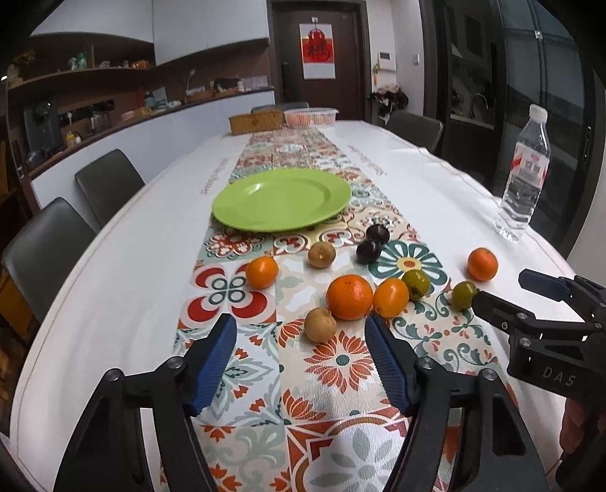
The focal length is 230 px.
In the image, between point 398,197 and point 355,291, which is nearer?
point 355,291

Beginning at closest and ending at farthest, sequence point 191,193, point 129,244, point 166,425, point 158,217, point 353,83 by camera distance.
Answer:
1. point 166,425
2. point 129,244
3. point 158,217
4. point 191,193
5. point 353,83

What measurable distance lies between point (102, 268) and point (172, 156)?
164.1 cm

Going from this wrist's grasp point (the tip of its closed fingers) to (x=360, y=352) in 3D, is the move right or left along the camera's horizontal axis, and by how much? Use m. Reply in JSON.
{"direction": "right", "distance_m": 0.048}

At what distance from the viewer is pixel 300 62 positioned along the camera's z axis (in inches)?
69.04

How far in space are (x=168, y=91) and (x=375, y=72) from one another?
2062 mm

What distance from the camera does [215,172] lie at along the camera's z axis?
1.801ft

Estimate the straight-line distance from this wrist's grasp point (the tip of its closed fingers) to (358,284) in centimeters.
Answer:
7.3

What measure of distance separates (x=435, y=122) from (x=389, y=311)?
75.6cm

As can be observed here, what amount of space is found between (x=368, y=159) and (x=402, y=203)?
24.9cm

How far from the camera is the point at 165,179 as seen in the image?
58.1cm

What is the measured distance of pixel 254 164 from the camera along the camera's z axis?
55.9 cm

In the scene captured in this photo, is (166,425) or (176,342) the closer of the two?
(166,425)

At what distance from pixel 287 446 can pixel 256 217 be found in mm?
290

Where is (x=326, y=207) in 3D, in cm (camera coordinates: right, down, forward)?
(3.7, -7.0, 32.1)

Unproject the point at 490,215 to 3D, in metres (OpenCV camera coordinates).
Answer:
(0.354, -0.078, 0.321)

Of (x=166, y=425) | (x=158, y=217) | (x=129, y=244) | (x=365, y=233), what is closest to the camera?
(x=166, y=425)

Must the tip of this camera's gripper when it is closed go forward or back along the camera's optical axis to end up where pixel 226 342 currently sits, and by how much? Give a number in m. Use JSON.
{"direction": "back", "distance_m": 0.032}

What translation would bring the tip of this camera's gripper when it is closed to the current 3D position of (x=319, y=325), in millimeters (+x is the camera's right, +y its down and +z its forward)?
(14, 17, 40)

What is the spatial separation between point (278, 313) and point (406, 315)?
118 mm

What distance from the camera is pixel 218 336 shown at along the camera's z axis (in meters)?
0.092

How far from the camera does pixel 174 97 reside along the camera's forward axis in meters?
1.631

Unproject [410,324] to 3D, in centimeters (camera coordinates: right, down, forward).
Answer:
(9.8, 6.0, 18.6)

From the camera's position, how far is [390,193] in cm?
38.2

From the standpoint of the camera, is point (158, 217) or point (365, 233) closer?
point (365, 233)

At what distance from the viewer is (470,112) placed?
71.59 inches

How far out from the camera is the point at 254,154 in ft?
2.097
